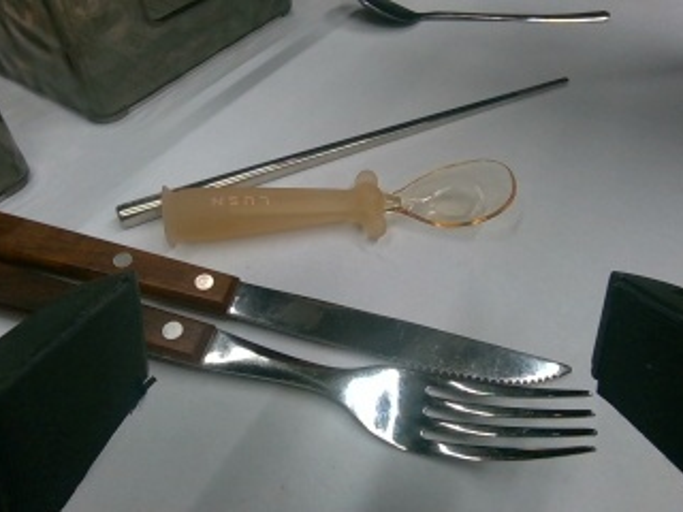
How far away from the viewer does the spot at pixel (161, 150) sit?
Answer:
19 centimeters
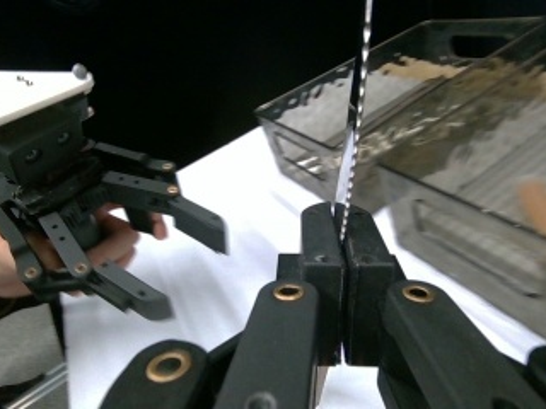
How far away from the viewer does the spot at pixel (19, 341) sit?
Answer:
136 centimeters
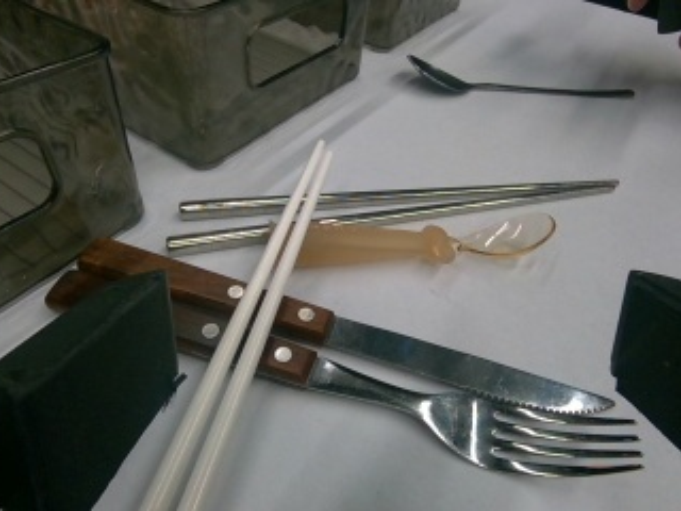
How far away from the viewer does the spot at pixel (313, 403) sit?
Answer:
16 centimeters
